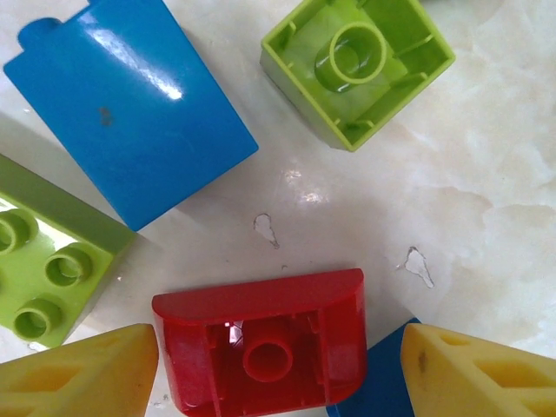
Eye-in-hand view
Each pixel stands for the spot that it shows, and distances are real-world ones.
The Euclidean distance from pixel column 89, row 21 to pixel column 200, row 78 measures 2.2 cm.
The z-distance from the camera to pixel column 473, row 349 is 7.4 cm.
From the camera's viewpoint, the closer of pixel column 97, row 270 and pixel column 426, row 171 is pixel column 97, row 270.
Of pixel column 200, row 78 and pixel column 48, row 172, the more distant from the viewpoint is pixel column 48, row 172.
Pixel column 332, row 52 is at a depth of 7.6 cm.
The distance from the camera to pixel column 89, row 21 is 6.1 cm.
